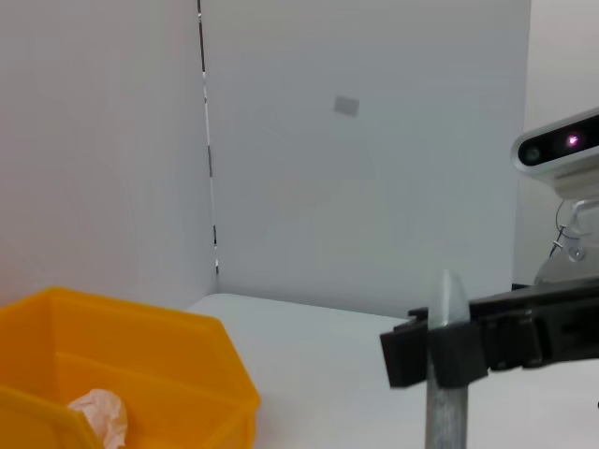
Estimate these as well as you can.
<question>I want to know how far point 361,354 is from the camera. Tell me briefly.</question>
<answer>Along the camera's viewing axis, point 361,354 is 24.5 in out.</answer>
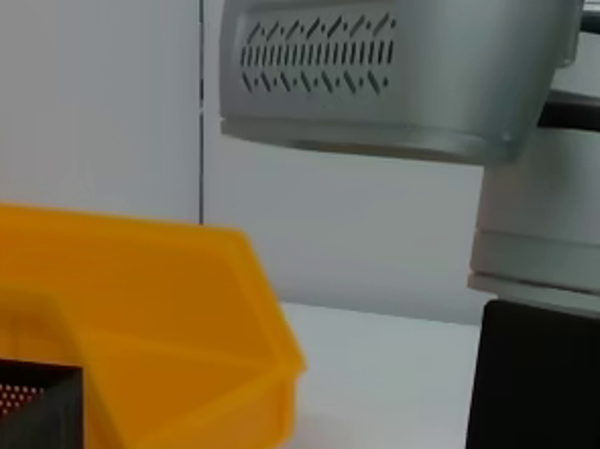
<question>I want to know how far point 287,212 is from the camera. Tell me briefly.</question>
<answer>Along the camera's viewing axis, point 287,212 is 37.1 in out.</answer>
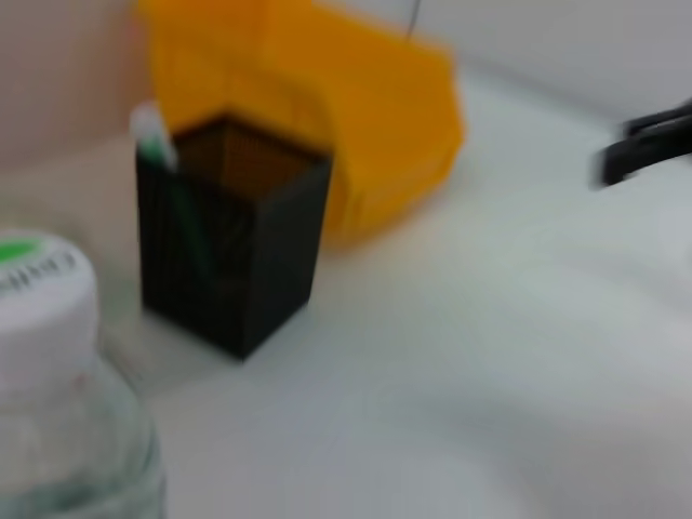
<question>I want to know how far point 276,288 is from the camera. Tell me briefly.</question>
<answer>Along the camera's viewing axis, point 276,288 is 13.7 in out.</answer>
